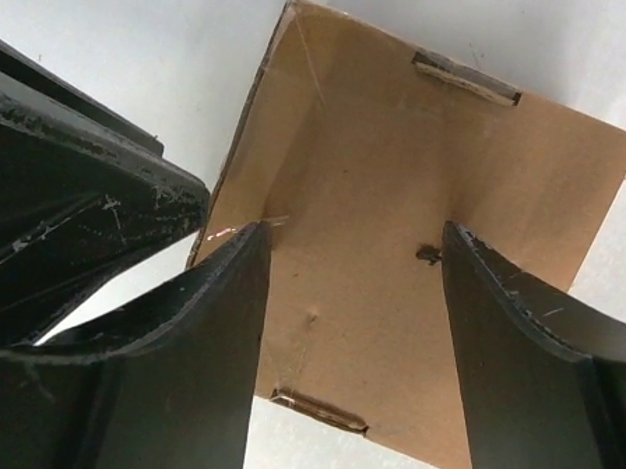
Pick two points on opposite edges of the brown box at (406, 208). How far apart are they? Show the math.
Actual span ≈ 10.8 cm
Edge pixels: (318, 418), (465, 68)
Apparent span = √((465 − 318)² + (418 − 68)²) = 380 px
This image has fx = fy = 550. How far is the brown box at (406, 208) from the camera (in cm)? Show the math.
Depth = focal length × actual span / apparent span = 550 × 10.8 / 380 = 15.6 cm
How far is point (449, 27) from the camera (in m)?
0.200
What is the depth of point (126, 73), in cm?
20.9
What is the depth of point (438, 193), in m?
0.148
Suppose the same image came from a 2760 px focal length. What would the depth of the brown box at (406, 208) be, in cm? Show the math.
Depth = focal length × actual span / apparent span = 2760 × 10.8 / 380 = 78.4 cm
